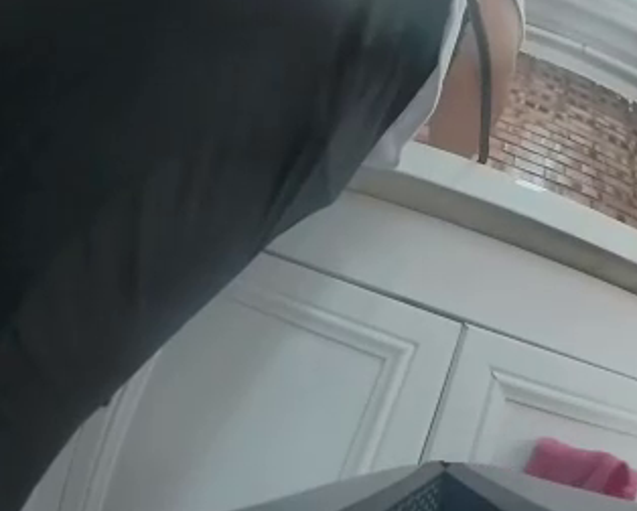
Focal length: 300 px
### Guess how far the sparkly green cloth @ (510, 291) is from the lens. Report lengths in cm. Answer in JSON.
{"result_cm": null}

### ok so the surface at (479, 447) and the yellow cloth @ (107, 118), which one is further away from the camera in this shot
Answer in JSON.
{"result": null}

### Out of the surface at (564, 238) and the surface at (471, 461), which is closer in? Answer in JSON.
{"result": "surface at (471, 461)"}

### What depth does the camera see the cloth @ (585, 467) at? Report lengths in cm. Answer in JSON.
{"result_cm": 10.7}

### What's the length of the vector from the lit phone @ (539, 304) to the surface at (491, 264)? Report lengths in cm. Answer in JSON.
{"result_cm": null}

